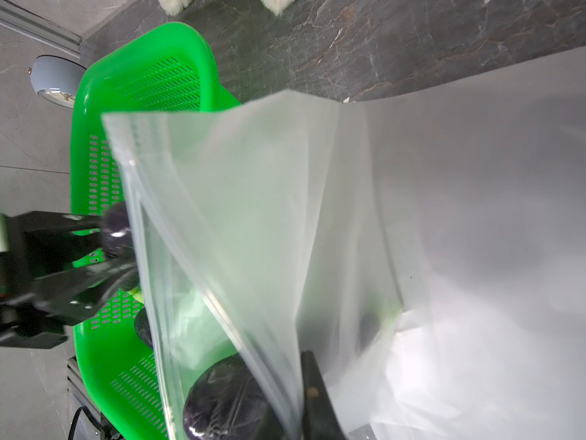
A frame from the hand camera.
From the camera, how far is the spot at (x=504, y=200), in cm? 16.0 cm.
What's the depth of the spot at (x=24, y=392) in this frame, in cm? 58.1 cm.
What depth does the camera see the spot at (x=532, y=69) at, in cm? 15.2 cm.
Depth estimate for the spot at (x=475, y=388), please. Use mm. 170 mm.
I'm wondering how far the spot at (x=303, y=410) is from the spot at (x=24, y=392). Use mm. 861 mm.
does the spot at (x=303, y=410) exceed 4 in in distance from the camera No.
